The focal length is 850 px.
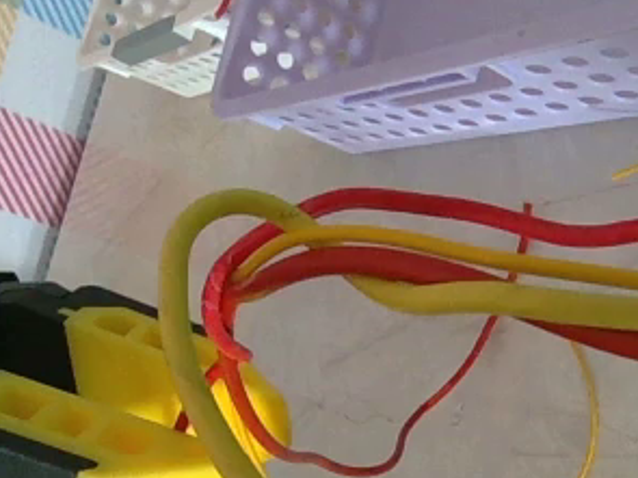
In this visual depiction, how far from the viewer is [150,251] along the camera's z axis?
605 mm

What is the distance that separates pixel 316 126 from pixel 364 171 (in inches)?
1.87

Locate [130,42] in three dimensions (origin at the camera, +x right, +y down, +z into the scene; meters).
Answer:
(-0.108, -0.113, 0.510)

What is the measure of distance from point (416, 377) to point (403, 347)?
0.058 feet

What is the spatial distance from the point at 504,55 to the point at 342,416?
0.197 meters

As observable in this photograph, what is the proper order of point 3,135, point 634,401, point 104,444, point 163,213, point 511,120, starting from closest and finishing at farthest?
point 104,444 < point 634,401 < point 511,120 < point 163,213 < point 3,135

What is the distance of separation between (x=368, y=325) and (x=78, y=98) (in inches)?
20.57

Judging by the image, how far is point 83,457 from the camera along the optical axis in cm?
16.7

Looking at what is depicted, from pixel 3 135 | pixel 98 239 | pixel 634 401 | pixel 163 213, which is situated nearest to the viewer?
pixel 634 401

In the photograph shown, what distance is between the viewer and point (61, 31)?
2.672ft

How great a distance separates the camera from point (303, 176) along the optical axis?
48.0 centimetres

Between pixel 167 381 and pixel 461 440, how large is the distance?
160 millimetres

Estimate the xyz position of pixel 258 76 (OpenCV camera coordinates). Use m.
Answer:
(-0.028, -0.076, 0.417)

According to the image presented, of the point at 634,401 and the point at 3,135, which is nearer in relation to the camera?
the point at 634,401

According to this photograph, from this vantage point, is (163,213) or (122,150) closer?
(163,213)

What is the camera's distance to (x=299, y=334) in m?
0.438

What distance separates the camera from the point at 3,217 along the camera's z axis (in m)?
0.783

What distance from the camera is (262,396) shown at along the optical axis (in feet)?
0.670

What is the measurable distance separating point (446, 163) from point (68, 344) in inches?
8.64

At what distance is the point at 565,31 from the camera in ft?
0.791

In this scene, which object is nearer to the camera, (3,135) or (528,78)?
(528,78)

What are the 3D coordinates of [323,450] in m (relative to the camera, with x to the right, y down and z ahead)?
(0.002, 0.100, 0.395)

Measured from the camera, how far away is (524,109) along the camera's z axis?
325mm
